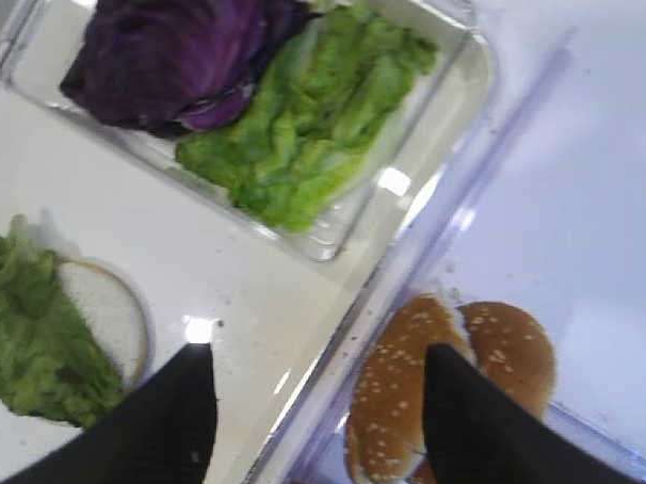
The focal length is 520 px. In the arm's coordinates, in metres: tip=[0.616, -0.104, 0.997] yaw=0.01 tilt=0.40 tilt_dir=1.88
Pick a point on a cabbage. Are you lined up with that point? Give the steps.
Cabbage: at (166, 68)
Going straight down, the gripper lands at: (355, 302)
Offset right in the picture ≈ -0.091 m
Offset up in the picture ≈ 0.117 m
Picture right, in the arm's axes = (cos(yaw), sin(yaw)) = (cos(0.01), sin(0.01)) = (1.000, 0.010)
Picture up, in the arm's axes = (-sin(yaw), cos(yaw)) = (-0.010, 1.000)
Move = offset right × picture right + offset up × picture up = -0.091 × (1.000, 0.010) + 0.117 × (-0.010, 1.000) = (-0.092, 0.116) m
Goal = tip + move = (0.616, -0.104) + (-0.092, 0.116) = (0.524, 0.012) m
Length of the move = √((-0.092)² + 0.116²) = 0.148 m
Lined up (within 0.02 m)? 0.148 ≥ 0.02, so no
